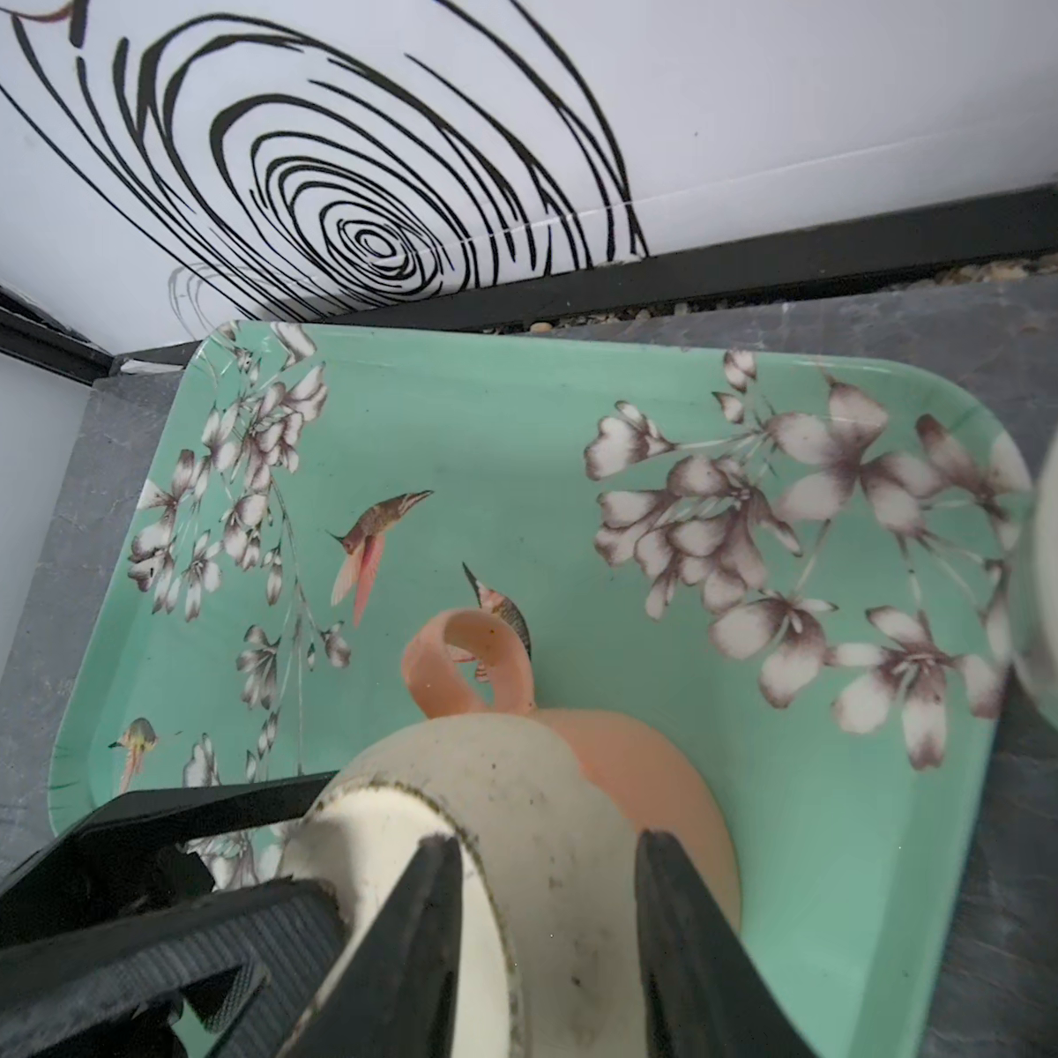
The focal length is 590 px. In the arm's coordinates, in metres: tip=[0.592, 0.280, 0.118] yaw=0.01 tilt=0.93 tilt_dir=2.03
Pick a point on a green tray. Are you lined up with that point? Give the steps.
Green tray: pixel (234, 685)
Where the gripper would land, going straight down: (594, 852)
Error right in the picture ≈ -0.252 m
Error up in the picture ≈ 0.047 m
Picture right, in the arm's axes = (cos(yaw), sin(yaw)) = (cos(0.01), sin(0.01)) = (1.000, 0.010)
Picture up, in the arm's axes = (-sin(yaw), cos(yaw)) = (-0.010, 1.000)
Move = error right × picture right + error up × picture up = -0.252 × (1.000, 0.010) + 0.047 × (-0.010, 1.000) = (-0.252, 0.044) m
Target = tip + move = (0.592, 0.280) + (-0.252, 0.044) = (0.340, 0.324) m
Length of the move = √((-0.252)² + 0.044²) = 0.256 m
Lined up (within 0.02 m)? 0.256 ≥ 0.02, so no
